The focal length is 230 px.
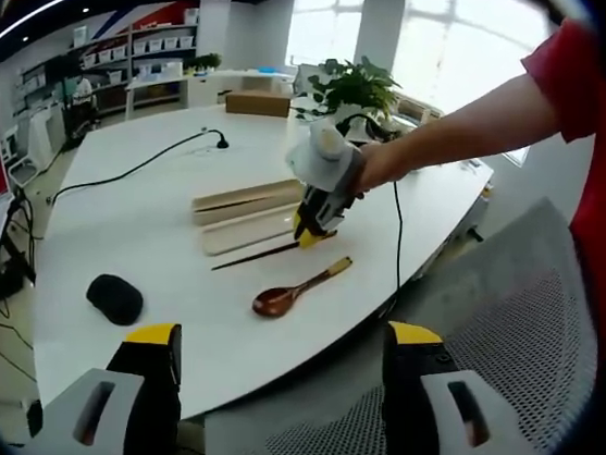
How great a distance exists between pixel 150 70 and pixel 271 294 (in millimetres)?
6336

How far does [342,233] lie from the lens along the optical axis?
43.7cm

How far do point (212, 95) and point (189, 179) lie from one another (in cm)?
299.3

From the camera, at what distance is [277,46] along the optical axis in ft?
13.042

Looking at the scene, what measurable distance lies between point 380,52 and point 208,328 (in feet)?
10.972

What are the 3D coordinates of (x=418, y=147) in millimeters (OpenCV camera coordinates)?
(148, -100, 254)

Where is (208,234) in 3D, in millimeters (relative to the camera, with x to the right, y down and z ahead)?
(-161, 13, 371)

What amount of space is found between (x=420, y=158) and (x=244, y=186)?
0.371 metres

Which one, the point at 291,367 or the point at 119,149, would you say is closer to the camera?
the point at 291,367

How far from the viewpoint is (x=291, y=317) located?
291 mm

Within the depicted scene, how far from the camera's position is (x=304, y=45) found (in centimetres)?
342.3

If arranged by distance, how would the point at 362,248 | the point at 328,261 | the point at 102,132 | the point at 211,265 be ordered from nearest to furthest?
the point at 211,265, the point at 328,261, the point at 362,248, the point at 102,132

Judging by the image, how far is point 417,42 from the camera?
6.025ft

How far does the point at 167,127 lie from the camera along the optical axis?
2.433 ft

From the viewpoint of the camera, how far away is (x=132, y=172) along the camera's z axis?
1.558 feet

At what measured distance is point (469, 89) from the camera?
1.637 metres

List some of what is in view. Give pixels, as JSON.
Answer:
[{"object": "black cable", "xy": [153, 160]}, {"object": "grey mesh chair", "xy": [497, 337]}]

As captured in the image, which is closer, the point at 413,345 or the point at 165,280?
the point at 413,345
